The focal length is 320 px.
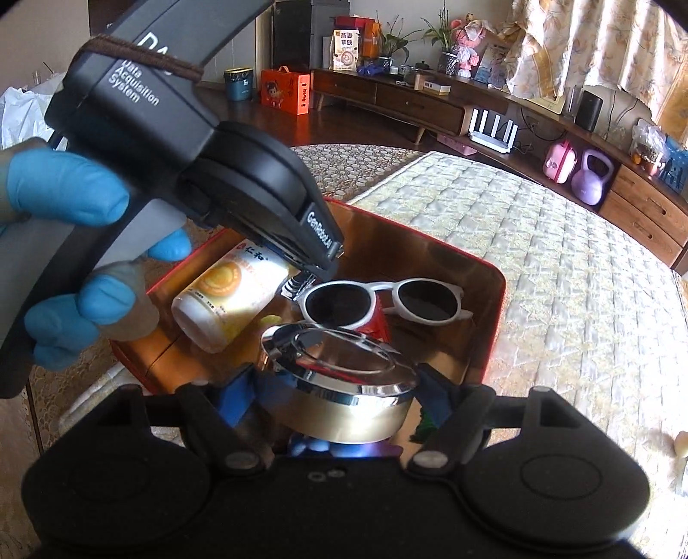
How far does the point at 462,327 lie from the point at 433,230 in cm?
13.8

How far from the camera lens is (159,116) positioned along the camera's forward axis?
6.7cm

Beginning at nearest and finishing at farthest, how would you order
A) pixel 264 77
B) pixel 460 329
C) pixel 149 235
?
pixel 149 235 < pixel 460 329 < pixel 264 77

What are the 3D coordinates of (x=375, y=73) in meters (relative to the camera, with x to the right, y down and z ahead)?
(0.239, -1.414, 1.696)

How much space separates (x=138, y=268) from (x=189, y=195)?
39mm

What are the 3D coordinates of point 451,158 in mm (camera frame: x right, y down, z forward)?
(181, -214, 455)

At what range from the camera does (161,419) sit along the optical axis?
3.07 inches

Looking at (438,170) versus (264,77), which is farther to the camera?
(264,77)

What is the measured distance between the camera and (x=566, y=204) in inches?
16.27

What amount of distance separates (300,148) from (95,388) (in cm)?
42.8

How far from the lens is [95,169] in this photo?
0.231 feet

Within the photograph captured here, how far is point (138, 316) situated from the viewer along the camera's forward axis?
0.114 metres

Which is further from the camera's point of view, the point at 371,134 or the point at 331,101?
the point at 331,101

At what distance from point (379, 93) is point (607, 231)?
66.28 inches

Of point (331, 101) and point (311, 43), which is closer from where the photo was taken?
point (311, 43)

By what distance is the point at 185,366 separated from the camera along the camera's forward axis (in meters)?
0.196

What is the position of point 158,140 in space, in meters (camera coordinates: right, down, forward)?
(-0.050, -0.042, 0.071)

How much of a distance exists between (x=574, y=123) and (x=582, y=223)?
138.5 cm

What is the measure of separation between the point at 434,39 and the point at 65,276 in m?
2.063

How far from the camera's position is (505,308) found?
0.256 meters

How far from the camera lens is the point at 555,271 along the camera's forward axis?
29.6 cm

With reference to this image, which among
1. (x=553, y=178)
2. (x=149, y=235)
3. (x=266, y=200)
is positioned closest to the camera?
(x=266, y=200)

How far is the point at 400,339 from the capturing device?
22.5 cm
